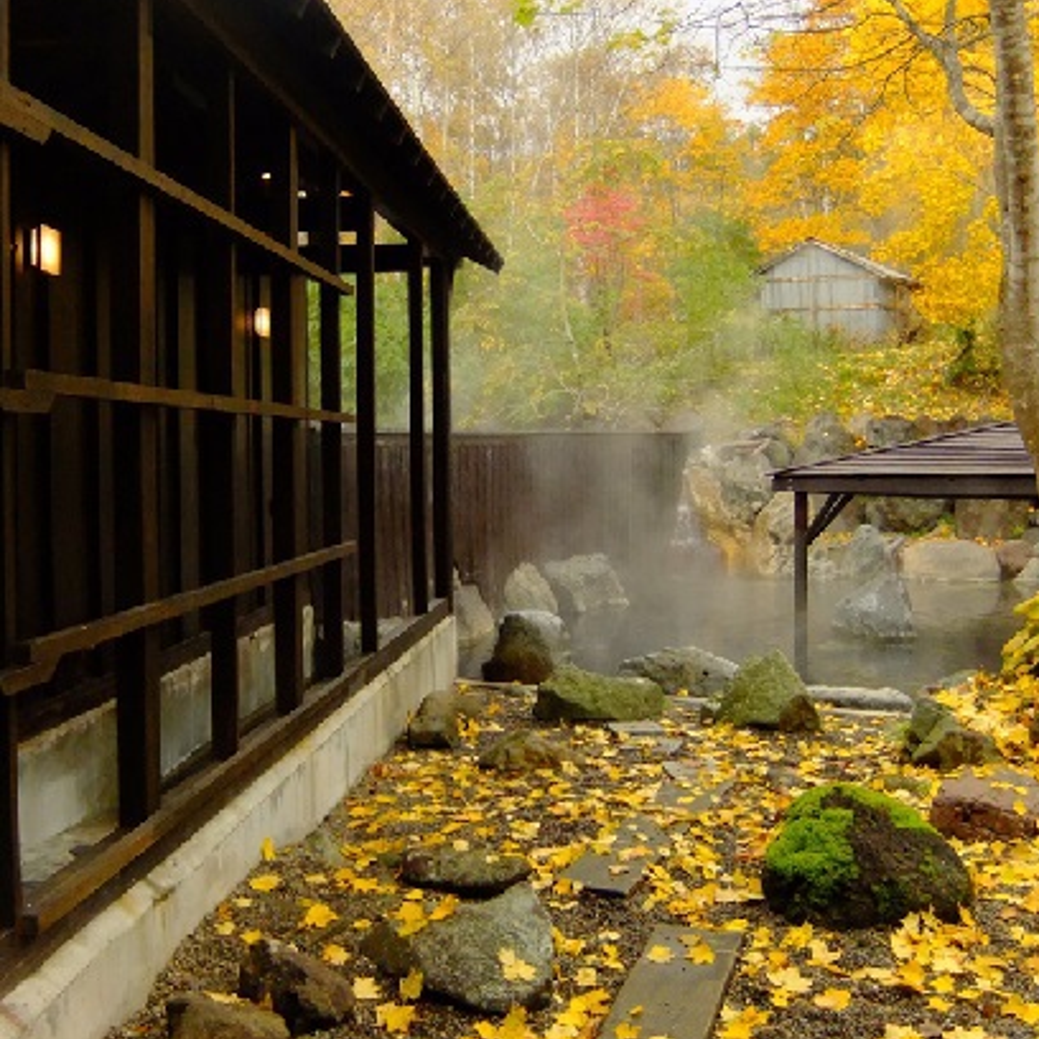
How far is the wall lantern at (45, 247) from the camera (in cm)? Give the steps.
Edge pixels: (45, 223), (45, 275)
Physical size ≈ 22.9 cm
Apparent size = 275 - 223 = 52 px
Focal length ≈ 1200 px
Distance from the camera = focal length × physical size / apparent size = 1200 × 22.9 / 52 = 528.5 cm
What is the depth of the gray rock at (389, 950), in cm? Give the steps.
Edge pixels: (366, 932), (410, 969)
Physical size ≈ 19.3 cm
Apparent size = √((410 - 366)² + (969 - 932)²) = 57 px
Distance from the camera = focal length × physical size / apparent size = 1200 × 19.3 / 57 = 406.3 cm
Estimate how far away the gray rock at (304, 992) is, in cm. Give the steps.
Edge pixels: (240, 963), (351, 1019)
Physical size ≈ 37.5 cm
Apparent size = √((351 - 240)² + (1019 - 963)²) = 124 px
Distance from the camera = focal length × physical size / apparent size = 1200 × 37.5 / 124 = 362.9 cm
